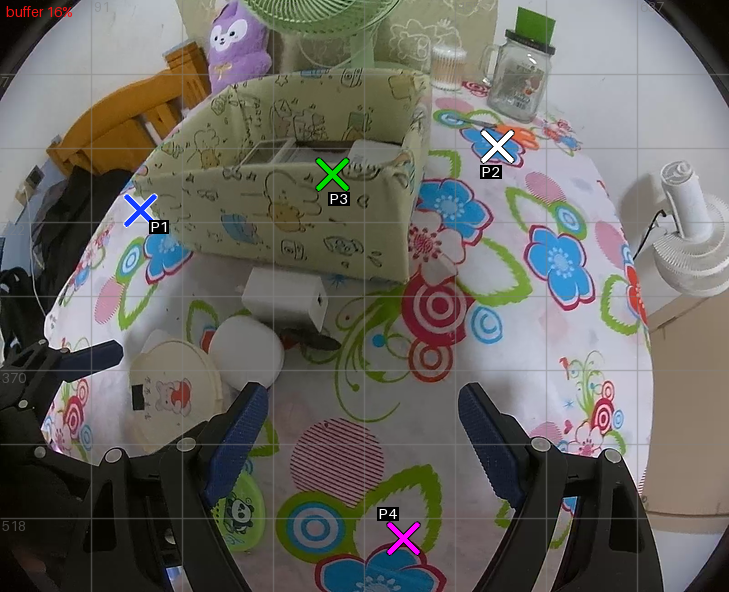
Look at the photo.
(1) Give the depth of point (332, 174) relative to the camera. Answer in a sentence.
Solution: Point (332, 174) sits 11.0 cm from the camera.
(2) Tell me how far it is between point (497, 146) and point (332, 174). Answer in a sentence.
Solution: Point (332, 174) lies at a distance from point (497, 146) of about 26.5 cm.
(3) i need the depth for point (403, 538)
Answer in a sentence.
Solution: Looking through the camera, point (403, 538) is about 13.1 cm away.
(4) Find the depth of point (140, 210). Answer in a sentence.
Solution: The range from the camera to point (140, 210) is 26.1 cm.
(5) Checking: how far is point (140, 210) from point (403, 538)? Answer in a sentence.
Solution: Measured point to point, point (140, 210) and point (403, 538) are 43.4 cm apart.
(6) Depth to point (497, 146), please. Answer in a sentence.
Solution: The z-distance from the camera to point (497, 146) is 26.0 cm.
